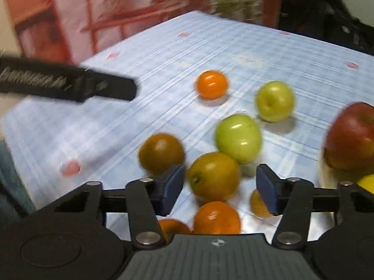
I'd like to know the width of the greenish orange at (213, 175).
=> 4.1 cm
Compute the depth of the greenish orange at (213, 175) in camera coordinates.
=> 17.3 cm
